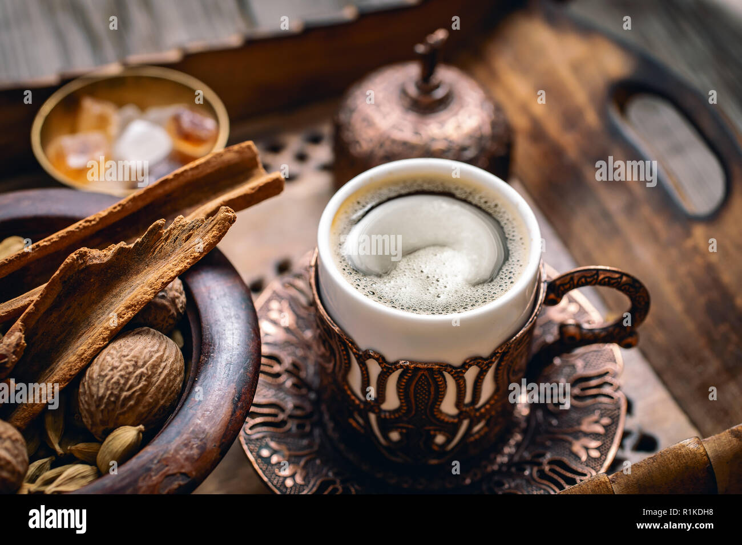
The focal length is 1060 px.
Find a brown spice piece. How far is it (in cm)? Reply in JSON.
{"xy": [132, 382], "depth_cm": 26.8}
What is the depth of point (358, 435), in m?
0.317
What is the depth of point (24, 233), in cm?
30.1
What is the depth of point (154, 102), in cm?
41.7
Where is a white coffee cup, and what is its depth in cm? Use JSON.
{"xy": [428, 328], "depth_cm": 26.8}
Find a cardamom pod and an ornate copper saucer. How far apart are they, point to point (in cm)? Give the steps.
Cardamom pod: pixel (55, 427), depth: about 27.4 cm
Ornate copper saucer: pixel (501, 470), depth: about 31.8 cm
Offset across the image: about 12.2 cm
Depth offset = 31.8 - 27.4 = 4.4 cm
Distance = sqrt(offset across the image^2 + depth offset^2) = sqrt(12.2^2 + 4.4^2) = 13.0 cm
